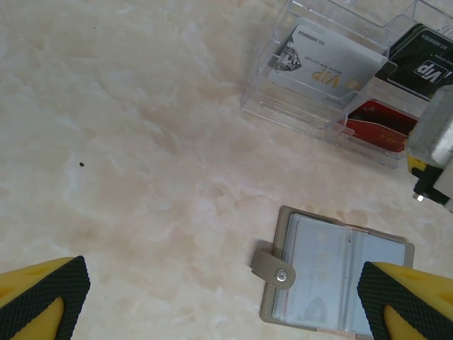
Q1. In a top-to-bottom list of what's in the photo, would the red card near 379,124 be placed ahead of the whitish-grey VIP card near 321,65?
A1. no

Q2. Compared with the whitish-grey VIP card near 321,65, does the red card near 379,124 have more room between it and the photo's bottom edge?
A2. no

